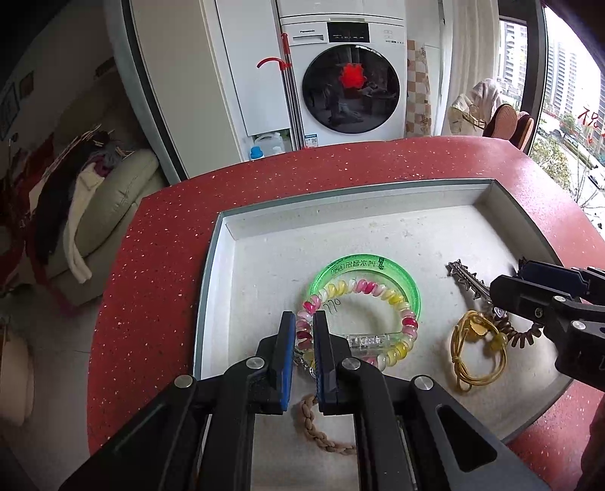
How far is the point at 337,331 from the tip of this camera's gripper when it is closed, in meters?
0.031

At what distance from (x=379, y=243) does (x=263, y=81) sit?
1095 mm

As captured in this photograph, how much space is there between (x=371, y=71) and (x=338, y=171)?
997mm

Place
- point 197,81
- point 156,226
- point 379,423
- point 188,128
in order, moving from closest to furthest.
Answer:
1. point 379,423
2. point 156,226
3. point 197,81
4. point 188,128

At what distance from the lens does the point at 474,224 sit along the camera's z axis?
7.55 inches

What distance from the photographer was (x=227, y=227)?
0.200 meters

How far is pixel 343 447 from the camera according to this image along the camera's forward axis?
0.097m

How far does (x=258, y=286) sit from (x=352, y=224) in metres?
0.100

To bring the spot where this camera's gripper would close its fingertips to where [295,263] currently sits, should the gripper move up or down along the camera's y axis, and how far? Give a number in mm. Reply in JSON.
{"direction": "up", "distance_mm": 30}

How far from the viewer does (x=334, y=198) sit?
19.5cm

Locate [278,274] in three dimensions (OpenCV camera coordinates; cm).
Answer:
(-2.1, 1.3, 18.4)

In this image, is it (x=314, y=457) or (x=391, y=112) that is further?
(x=391, y=112)

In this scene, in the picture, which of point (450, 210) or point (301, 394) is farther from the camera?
point (450, 210)

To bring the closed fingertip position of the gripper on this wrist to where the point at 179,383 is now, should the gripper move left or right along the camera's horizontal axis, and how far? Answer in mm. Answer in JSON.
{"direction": "left", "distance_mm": 41}

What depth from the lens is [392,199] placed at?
200 millimetres

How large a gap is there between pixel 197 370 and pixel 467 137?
529 mm

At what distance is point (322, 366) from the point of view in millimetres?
79

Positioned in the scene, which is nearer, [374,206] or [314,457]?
[314,457]

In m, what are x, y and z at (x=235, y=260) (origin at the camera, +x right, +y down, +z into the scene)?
(-0.061, 0.002, 0.200)

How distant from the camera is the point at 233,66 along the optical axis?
0.774 meters

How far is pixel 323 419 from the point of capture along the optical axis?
0.369 feet

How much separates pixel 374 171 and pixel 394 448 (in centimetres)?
28.5

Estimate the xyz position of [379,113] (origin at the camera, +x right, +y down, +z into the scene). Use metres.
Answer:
(0.391, -0.756, 1.003)

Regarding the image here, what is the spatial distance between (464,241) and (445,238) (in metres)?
0.020

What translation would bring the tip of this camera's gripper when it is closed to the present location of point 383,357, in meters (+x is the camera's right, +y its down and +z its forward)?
(0.043, 0.019, -0.017)

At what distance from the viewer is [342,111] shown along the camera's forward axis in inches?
38.95

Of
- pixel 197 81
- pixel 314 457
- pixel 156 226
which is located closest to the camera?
pixel 314 457
